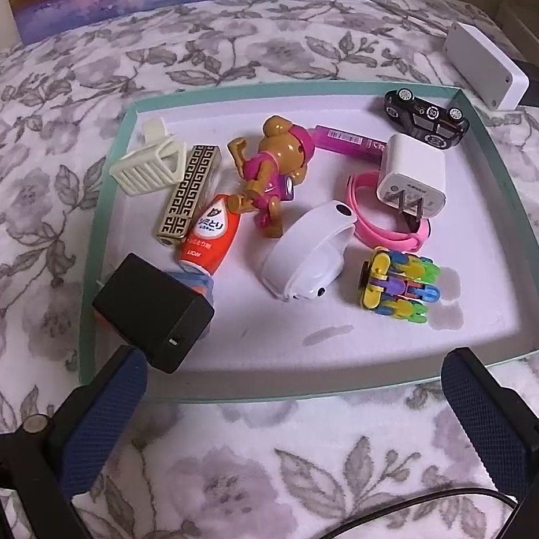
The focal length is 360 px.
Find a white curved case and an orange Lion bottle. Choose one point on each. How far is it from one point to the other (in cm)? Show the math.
White curved case: at (308, 252), depth ≈ 18.2 cm
Orange Lion bottle: at (207, 238), depth ≈ 21.1 cm
Difference across the image ≈ 6.0 cm
Depth difference = 21.1 - 18.2 = 2.9 cm
Straight-line distance = √(difference across the image² + depth difference²) = √(6.0² + 2.9²) = 6.7 cm
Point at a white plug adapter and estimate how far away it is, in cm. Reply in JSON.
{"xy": [412, 177], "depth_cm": 19.6}
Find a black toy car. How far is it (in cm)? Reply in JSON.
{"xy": [427, 116], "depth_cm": 25.6}
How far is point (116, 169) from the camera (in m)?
0.227
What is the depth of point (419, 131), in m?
0.266
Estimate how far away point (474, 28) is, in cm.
31.3
